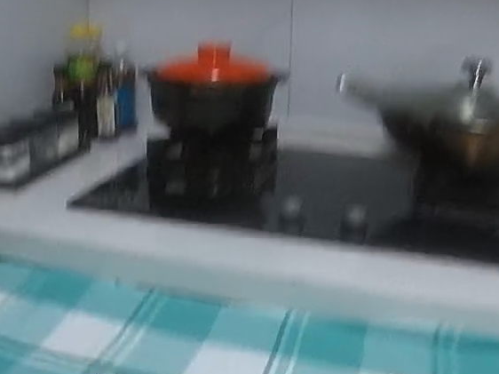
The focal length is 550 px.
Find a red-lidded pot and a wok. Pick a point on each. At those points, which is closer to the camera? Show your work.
Red-lidded pot: pixel (212, 90), depth ≈ 80.5 cm
Wok: pixel (464, 125), depth ≈ 65.9 cm
Depths: 65.9 < 80.5
Answer: wok
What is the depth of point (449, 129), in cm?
67.0
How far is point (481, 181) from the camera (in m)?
0.75
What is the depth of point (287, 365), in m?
0.55
